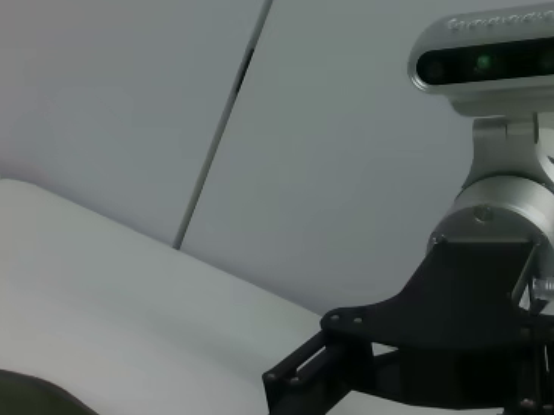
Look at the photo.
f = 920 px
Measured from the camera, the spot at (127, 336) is 0.63 m away.
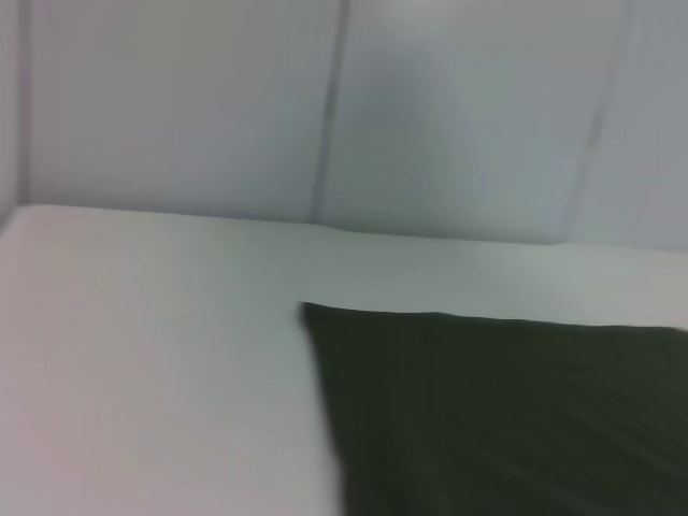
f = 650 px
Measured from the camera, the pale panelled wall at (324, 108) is 0.90 m away.
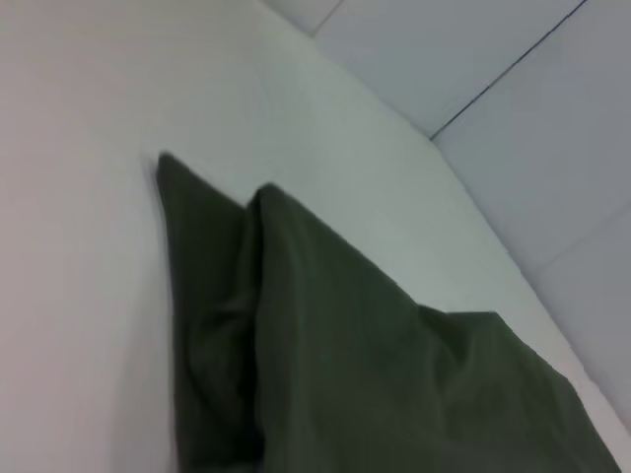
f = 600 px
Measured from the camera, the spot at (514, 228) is 1.11 m away.
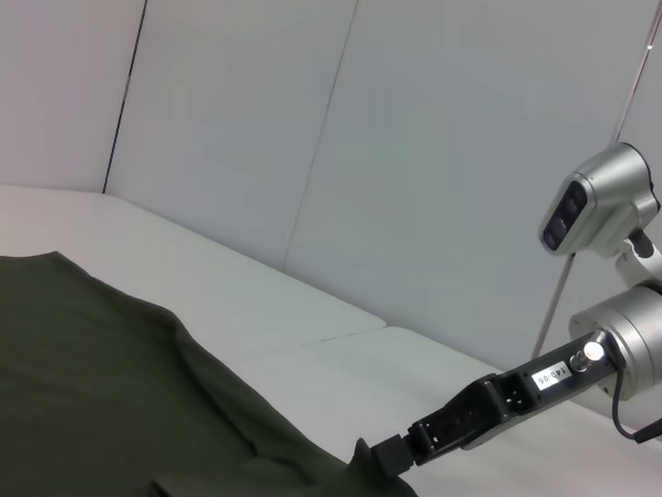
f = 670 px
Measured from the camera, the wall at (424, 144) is 0.90 m away.
